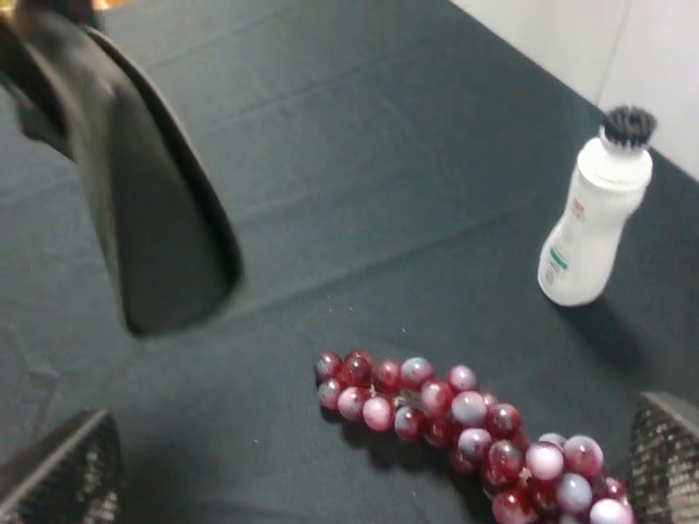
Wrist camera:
Identify the one closer to the camera: the surface at x=516, y=254 or the surface at x=329, y=474. Answer in a sentence.
The surface at x=329, y=474 is the nearer one.
Distance of the surface at x=470, y=221 from the lens? No need to be exact. Tell me briefly.
Somewhere near 516 mm.
Which is farther out, the surface at x=59, y=277 or the surface at x=339, y=51? Answer in a sentence.
The farther one is the surface at x=339, y=51.
what is distance of the surface at x=502, y=48 to the camera
No need to be exact. Answer in a sentence.
That's 673 mm.
How far does the camera sit from the surface at x=312, y=283? No need to be exact. Tell me briefly.
473 mm.
Find the distance between the surface at x=329, y=474 and the surface at x=59, y=277. No need to be exact. Tell me briefly.
Straight line: 239 mm.
